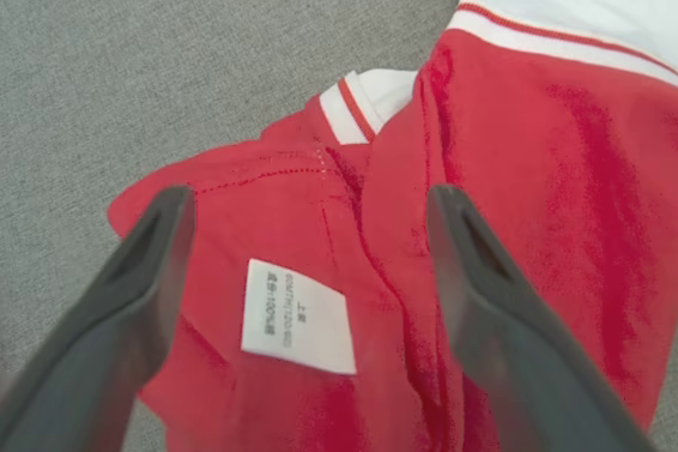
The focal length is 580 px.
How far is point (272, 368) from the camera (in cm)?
14.6
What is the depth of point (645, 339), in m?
0.168
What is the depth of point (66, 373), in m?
0.069
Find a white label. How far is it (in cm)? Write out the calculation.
Location: (292, 307)
Endpoints: (244, 304), (349, 329)
Size in the image = sqrt((349 - 244)^2 + (329 - 304)^2) = 108 px
Real size: about 3.0 cm
Distance from the camera = focal length * real size / size in the image = 580 * 3.0 / 108 = 16.1 cm
